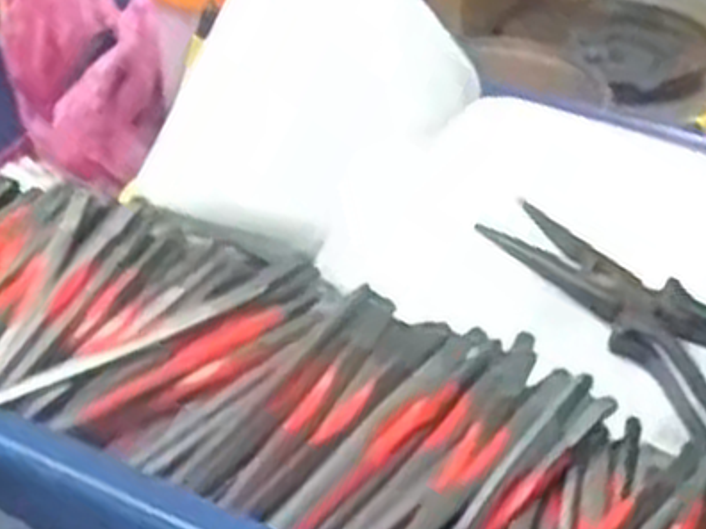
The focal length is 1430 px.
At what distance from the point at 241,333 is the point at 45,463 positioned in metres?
0.090

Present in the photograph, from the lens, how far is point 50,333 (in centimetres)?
46.5

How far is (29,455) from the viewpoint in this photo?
38.9 centimetres

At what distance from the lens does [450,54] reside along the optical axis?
541 mm

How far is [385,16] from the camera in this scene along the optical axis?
0.536m

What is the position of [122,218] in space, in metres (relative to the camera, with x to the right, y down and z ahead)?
(-0.079, -0.016, 0.499)

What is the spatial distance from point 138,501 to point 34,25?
291 millimetres

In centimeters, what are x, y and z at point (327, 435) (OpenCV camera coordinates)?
(-0.7, 5.0, 41.8)

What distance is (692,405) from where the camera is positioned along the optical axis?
461 mm

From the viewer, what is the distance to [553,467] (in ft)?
1.295

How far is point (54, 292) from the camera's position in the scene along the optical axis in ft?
1.563

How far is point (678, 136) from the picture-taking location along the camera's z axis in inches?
20.87

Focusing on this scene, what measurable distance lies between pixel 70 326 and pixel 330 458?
0.101 meters

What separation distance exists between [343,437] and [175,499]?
0.066m

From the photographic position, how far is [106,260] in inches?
18.83

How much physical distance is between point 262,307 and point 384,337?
1.69 inches

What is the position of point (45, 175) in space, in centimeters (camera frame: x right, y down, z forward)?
(-12.6, -3.7, 60.5)

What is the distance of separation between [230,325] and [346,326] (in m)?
0.037
